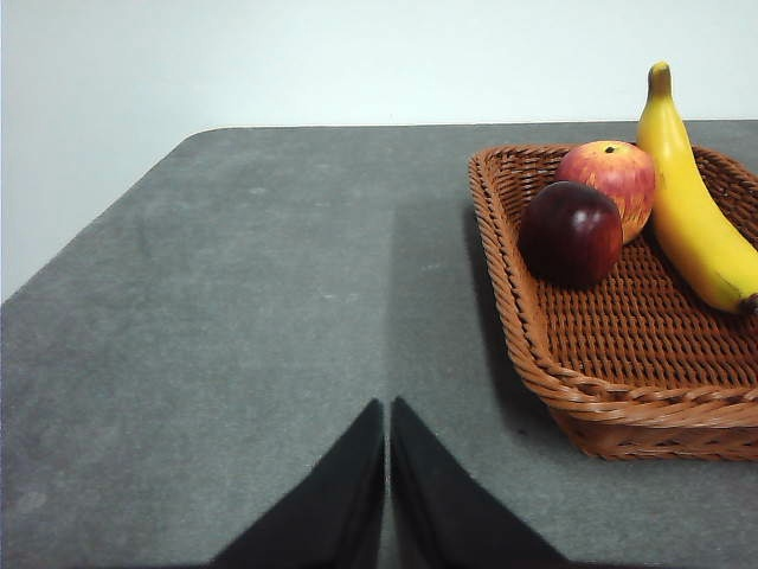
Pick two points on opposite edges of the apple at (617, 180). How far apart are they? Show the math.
Physical size ≈ 6.6 cm
Edges: (580, 145), (650, 212)
Apparent size = sqrt((650 - 580)^2 + (212 - 145)^2) = 97 px
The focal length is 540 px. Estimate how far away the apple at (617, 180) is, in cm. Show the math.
Depth = focal length * physical size / apparent size = 540 * 6.6 / 97 = 36.7 cm
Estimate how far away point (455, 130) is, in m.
0.674
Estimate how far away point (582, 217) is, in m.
0.320
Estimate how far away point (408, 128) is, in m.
0.688
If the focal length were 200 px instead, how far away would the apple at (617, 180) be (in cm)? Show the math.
Depth = focal length * physical size / apparent size = 200 * 6.6 / 97 = 13.6 cm
